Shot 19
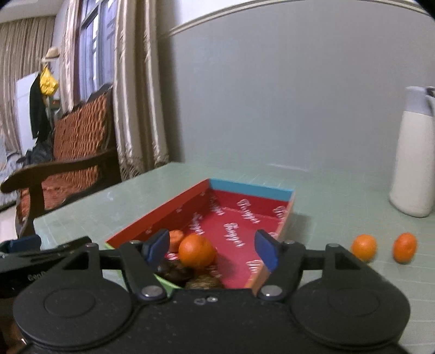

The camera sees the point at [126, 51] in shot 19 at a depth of 0.598 metres.
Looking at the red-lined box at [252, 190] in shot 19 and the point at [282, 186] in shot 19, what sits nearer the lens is the red-lined box at [252, 190] in shot 19.
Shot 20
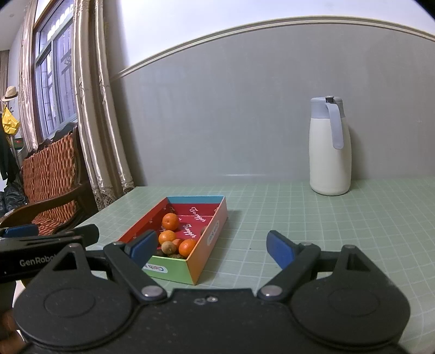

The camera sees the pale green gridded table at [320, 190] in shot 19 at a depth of 0.434 metres.
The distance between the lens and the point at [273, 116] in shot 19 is 0.530 metres.
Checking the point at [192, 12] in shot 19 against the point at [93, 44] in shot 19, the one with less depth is the point at [192, 12] in shot 19.
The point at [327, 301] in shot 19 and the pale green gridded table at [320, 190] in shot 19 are 0.448 metres apart.
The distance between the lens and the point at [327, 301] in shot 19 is 0.047 metres.
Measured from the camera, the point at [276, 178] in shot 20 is 0.671 metres away.
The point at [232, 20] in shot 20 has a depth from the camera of 0.530 metres.
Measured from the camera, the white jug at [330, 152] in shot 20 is 0.448 metres away.
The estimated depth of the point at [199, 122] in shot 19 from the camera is 0.699 metres.
